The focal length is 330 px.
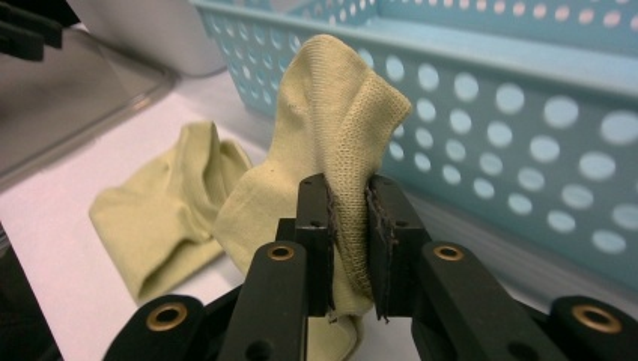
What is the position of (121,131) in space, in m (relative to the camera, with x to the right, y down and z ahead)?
(-0.162, -0.040, 0.268)

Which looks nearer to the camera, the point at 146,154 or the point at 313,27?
the point at 313,27

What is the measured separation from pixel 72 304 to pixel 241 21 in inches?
6.83

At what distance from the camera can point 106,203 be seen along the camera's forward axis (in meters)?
0.190

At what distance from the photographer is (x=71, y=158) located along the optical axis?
0.824ft

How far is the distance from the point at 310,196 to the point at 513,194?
92 mm

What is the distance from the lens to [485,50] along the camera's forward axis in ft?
0.862

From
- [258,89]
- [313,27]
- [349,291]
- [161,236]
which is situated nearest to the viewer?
[349,291]

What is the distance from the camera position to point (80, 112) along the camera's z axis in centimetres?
30.1

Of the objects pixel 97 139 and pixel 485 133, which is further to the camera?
pixel 97 139

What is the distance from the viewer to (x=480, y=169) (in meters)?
0.136

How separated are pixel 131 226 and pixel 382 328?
0.140m

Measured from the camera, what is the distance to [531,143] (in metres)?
0.113

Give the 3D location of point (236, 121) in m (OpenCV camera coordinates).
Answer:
(-0.062, -0.045, 0.251)

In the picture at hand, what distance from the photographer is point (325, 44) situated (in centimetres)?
9.6

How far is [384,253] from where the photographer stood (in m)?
0.077

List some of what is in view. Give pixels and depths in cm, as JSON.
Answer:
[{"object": "pale yellow sock", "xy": [331, 142], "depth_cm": 9.4}, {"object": "blue basket", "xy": [527, 97], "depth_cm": 10.4}]

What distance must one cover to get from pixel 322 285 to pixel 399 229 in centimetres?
2.2
